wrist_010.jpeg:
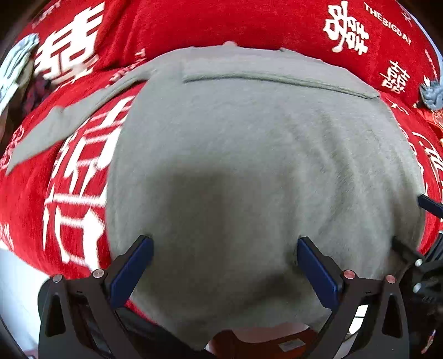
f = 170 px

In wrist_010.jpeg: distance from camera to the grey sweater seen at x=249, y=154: 4.8 in
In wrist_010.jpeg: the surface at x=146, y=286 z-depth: 3.6 in
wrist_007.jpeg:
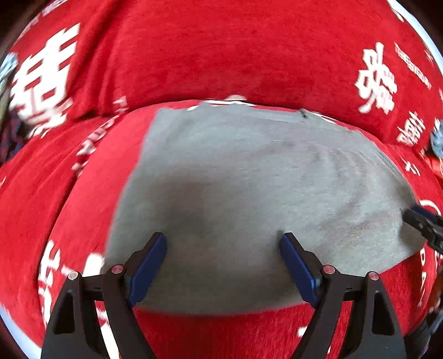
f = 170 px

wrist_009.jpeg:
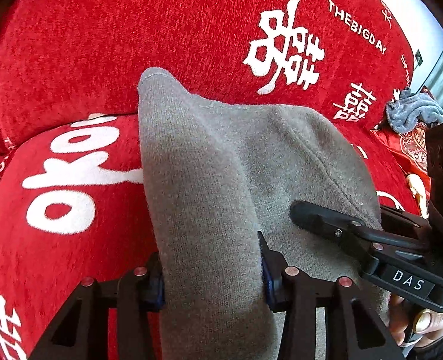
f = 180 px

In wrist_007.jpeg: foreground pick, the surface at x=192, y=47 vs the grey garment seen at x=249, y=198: the grey garment seen at x=249, y=198
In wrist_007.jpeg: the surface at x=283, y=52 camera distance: 8.2 in
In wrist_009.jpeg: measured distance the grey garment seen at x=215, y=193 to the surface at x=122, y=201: 5.4 in
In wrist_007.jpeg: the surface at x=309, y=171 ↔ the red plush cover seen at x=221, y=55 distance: 9.1 in
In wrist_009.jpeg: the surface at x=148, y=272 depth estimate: 2.9 in
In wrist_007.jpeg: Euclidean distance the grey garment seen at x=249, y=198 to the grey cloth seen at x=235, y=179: 0.9 in
